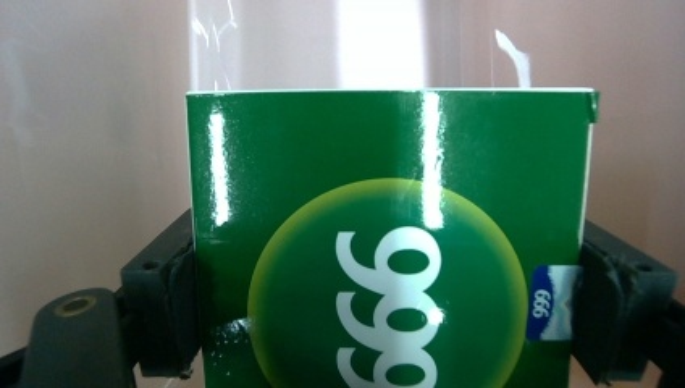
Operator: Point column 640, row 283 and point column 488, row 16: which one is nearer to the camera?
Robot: Point column 640, row 283 sits closer.
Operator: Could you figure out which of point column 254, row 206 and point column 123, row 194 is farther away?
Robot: Point column 123, row 194 is farther.
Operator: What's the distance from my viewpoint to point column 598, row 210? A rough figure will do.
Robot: Maybe 192mm.
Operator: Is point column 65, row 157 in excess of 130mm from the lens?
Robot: Yes.
